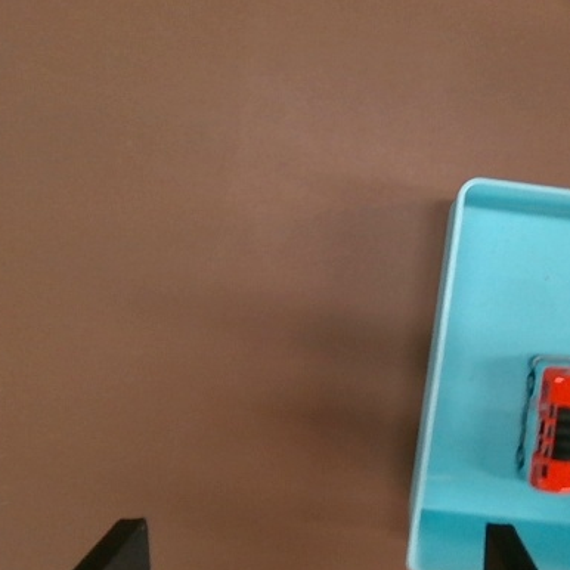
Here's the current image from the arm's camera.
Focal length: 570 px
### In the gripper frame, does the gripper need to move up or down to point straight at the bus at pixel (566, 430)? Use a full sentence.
In the end effector's frame, the vertical direction toward the bus at pixel (566, 430) is down.

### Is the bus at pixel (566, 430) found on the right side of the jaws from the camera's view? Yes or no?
Yes

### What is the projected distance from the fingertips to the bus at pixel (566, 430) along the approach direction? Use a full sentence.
The remaining forward travel before the fingers are even with the bus at pixel (566, 430) is 31.6 centimeters.

